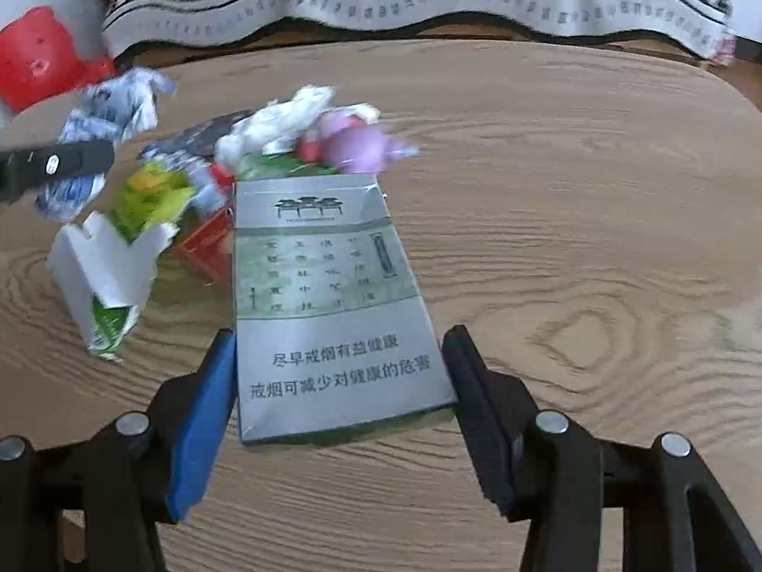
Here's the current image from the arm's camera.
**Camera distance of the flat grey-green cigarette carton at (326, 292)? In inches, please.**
Approximately 4.8 in.

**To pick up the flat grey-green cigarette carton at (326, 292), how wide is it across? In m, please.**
Looks like 0.052 m.

